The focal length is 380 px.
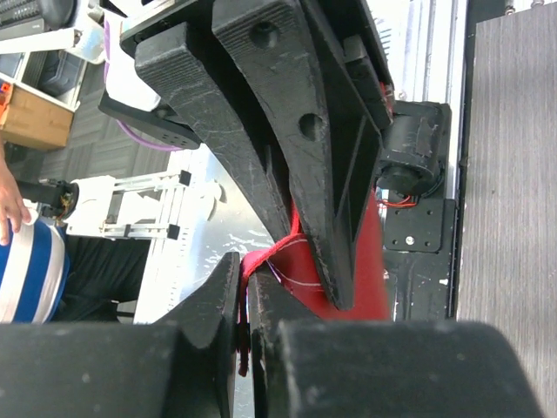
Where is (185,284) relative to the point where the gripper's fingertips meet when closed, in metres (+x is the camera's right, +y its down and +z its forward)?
(-0.163, 0.124, 0.556)

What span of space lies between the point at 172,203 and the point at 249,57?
723 millimetres

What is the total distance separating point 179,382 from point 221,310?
4.4 cm

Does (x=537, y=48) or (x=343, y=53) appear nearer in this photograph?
(x=343, y=53)

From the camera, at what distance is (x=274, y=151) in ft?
0.44

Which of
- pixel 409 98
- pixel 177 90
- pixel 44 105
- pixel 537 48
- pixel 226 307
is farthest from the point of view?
pixel 44 105

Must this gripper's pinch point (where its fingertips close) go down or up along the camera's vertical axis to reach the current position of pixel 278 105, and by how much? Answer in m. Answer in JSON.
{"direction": "up", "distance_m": 0.051}

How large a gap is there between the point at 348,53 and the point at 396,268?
0.40 m

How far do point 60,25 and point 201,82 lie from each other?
1.492ft

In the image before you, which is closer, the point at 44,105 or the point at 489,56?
the point at 489,56

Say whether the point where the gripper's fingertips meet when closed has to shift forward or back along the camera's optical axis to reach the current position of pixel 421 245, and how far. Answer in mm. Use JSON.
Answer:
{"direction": "forward", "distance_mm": 331}

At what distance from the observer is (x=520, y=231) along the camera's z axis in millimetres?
432

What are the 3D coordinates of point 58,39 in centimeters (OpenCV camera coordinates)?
(-27.5, -21.2, 45.0)

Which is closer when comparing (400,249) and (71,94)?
(400,249)

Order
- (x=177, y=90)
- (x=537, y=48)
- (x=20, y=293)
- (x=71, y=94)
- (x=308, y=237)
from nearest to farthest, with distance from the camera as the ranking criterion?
1. (x=177, y=90)
2. (x=308, y=237)
3. (x=537, y=48)
4. (x=20, y=293)
5. (x=71, y=94)

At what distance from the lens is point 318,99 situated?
11.2cm

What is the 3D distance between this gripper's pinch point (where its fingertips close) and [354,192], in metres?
0.06

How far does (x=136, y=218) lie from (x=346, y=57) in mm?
810

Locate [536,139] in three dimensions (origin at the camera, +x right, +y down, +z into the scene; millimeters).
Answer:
(293, -79, 448)

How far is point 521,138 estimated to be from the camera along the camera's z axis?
0.46m

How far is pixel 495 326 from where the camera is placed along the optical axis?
16.56 inches

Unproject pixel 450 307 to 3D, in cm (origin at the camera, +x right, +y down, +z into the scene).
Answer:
(20.3, 11.7, 45.9)

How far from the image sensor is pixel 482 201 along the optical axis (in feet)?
1.52

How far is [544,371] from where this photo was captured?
38.8 centimetres

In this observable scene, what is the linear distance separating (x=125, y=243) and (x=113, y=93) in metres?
0.67

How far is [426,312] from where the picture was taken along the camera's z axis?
18.17 inches

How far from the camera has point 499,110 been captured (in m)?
0.48
